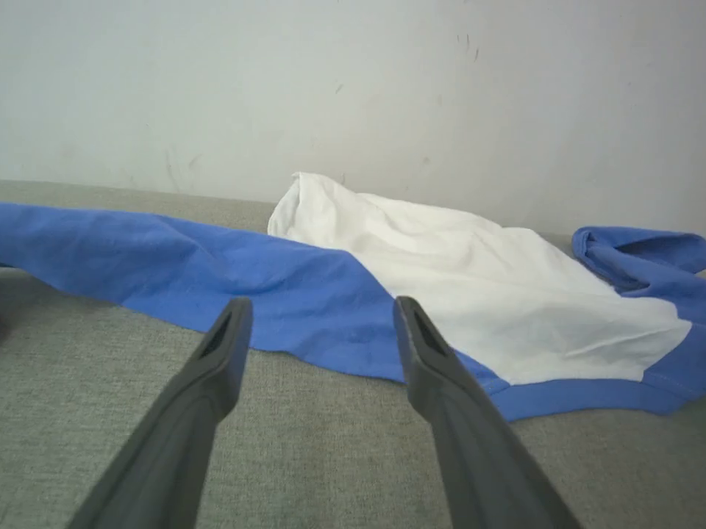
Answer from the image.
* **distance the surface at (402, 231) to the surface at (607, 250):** 217 mm
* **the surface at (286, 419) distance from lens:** 190 mm
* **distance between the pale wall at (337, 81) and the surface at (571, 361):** 433 mm
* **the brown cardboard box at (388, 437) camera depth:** brown cardboard box not found
